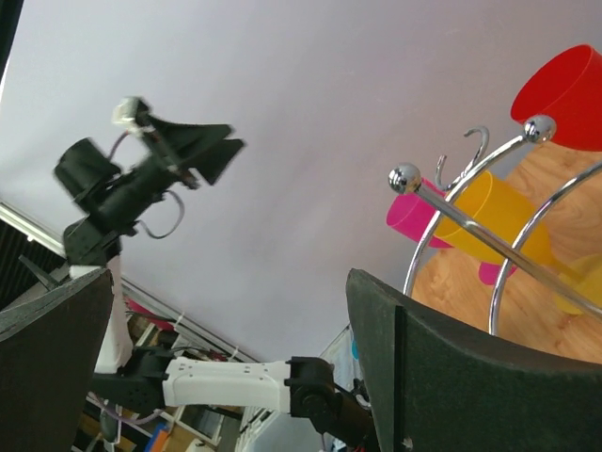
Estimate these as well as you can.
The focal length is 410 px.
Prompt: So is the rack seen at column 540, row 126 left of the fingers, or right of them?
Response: To grasp the rack seen at column 540, row 126, the jaws have to slide right.

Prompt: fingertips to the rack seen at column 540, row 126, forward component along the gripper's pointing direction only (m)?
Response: In the pointing direction, the distance still to close between the jaws and the rack seen at column 540, row 126 is 0.080 m.

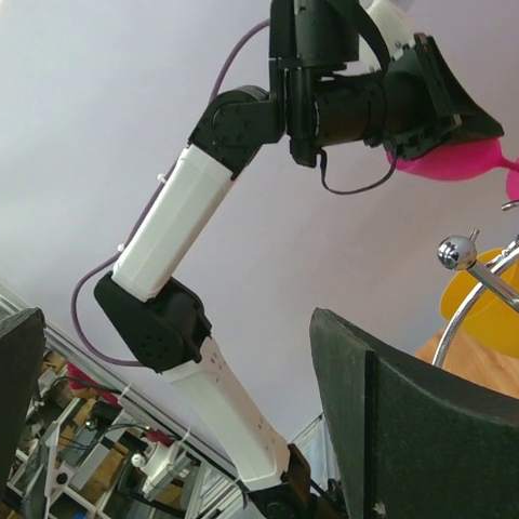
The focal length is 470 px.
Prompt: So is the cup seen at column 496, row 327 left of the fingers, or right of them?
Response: To grasp the cup seen at column 496, row 327, the jaws have to slide right.

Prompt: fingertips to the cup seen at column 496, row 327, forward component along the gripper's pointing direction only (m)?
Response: In the pointing direction, the distance still to close between the jaws and the cup seen at column 496, row 327 is 0.130 m.

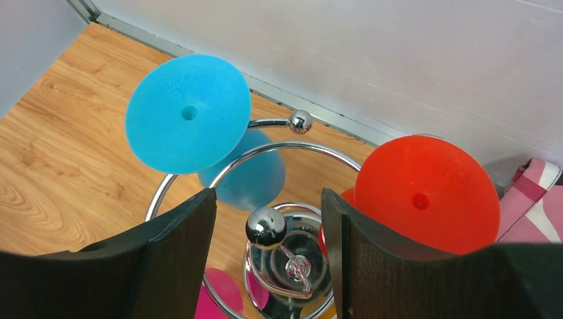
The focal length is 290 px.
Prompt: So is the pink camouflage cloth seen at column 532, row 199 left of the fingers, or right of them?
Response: To grasp the pink camouflage cloth, the jaws have to slide right.

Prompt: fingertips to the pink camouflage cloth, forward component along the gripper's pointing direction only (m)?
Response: In the pointing direction, the distance still to close between the jaws and the pink camouflage cloth is 0.081 m.

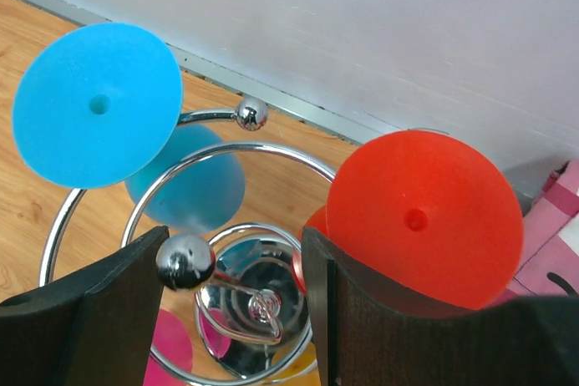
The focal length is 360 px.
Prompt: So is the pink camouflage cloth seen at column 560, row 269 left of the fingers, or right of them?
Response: To grasp the pink camouflage cloth, the jaws have to slide right.

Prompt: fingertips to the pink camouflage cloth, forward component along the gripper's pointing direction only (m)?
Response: In the pointing direction, the distance still to close between the jaws and the pink camouflage cloth is 0.059 m.

